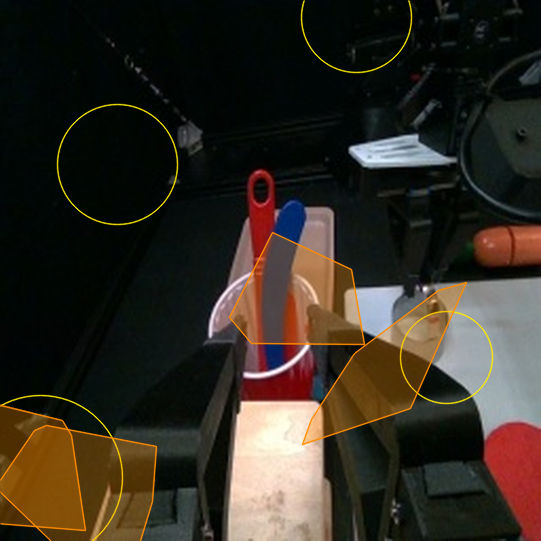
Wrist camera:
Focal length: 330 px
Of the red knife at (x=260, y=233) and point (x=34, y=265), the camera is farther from point (x=34, y=265).
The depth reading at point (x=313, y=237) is 49.6 centimeters.
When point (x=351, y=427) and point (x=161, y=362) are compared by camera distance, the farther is point (x=161, y=362).
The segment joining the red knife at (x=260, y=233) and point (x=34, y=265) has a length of 29.6 centimeters.
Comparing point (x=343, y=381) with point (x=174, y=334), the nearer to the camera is point (x=343, y=381).
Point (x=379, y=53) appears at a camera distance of 49.6 centimeters.
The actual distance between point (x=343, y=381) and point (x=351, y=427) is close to 1.6 centimeters.
